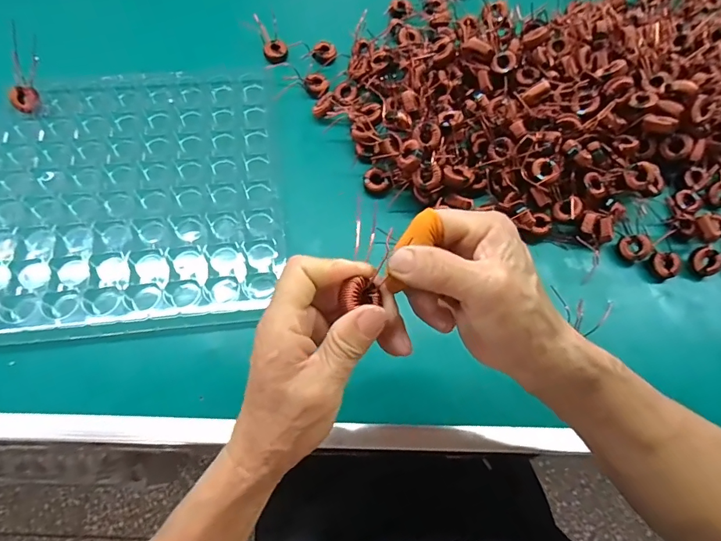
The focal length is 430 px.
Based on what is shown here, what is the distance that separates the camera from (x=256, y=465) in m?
0.238

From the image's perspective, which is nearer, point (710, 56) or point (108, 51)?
point (710, 56)

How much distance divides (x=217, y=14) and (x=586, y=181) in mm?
728

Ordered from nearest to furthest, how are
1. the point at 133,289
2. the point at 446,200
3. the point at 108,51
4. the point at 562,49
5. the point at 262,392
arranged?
the point at 262,392
the point at 133,289
the point at 446,200
the point at 562,49
the point at 108,51

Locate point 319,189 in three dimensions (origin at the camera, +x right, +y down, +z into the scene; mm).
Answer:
(-43, -82, 443)

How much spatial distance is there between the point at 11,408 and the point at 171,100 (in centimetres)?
33.3

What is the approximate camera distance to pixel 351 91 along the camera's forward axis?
0.483 m

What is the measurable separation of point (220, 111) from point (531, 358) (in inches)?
15.62

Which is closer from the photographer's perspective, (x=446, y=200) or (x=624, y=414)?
(x=624, y=414)

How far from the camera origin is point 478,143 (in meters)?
0.451

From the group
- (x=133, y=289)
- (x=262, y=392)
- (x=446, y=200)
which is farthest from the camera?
(x=446, y=200)

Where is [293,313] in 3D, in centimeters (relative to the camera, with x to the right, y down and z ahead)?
(-3.6, 2.3, 22.9)

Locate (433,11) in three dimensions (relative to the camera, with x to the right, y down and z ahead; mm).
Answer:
(88, -318, 544)

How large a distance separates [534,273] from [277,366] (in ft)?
0.500

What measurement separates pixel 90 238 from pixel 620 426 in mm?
445

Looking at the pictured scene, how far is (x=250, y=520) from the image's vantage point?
0.253 m

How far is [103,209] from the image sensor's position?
0.406m

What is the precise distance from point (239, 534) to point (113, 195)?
32.8 centimetres

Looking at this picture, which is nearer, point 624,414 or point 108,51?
point 624,414

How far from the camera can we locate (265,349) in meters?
0.225

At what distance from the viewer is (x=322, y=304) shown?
0.254m

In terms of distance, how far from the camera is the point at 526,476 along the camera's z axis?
0.505 meters

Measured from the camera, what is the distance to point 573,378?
0.867 feet
